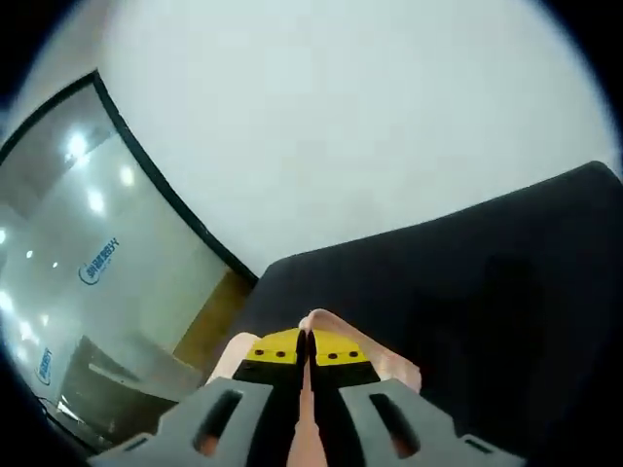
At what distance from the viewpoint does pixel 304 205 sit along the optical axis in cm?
53.6

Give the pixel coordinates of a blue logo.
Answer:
[97, 258]

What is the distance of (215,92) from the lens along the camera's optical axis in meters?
0.380

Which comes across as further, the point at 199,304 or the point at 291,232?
the point at 199,304

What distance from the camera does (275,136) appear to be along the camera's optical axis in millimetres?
422

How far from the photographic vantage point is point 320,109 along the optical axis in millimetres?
344

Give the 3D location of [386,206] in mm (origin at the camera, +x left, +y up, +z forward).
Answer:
(-171, 60, 436)

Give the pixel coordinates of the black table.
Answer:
[487, 292]

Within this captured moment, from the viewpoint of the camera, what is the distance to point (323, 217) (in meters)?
0.536

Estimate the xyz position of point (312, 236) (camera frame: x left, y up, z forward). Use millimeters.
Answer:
(-7, -10, 605)

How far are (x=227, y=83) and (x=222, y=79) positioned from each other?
0.065 feet

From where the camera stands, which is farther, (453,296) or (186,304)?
(186,304)

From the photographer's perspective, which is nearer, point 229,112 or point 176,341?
point 229,112

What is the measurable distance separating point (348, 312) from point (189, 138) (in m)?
0.654

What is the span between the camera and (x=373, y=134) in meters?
0.340

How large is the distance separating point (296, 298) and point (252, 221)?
0.989ft

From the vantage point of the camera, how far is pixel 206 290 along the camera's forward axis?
0.824 meters

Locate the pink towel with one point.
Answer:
(384, 369)

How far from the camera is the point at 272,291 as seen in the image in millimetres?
624

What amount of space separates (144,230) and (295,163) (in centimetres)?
70.0
